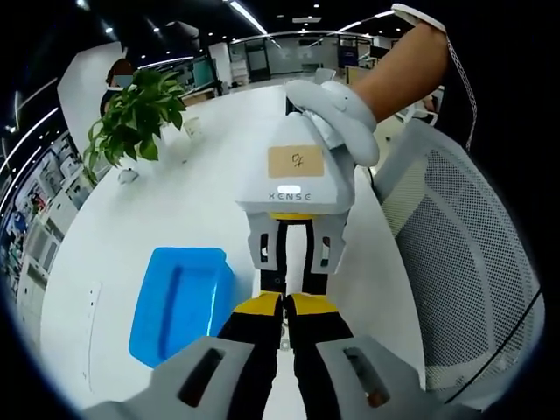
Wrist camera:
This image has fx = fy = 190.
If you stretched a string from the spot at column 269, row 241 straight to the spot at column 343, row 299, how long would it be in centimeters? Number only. 12.8
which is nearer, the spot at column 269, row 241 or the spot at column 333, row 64 spot at column 269, row 241
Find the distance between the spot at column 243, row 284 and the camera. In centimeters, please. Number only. 23.0
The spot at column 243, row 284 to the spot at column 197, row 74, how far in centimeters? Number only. 174.3
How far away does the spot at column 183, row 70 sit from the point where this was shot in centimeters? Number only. 446.0
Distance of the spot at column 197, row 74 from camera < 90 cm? nope
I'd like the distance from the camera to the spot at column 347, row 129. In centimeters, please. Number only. 7.9
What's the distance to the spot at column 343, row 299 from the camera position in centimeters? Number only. 20.1
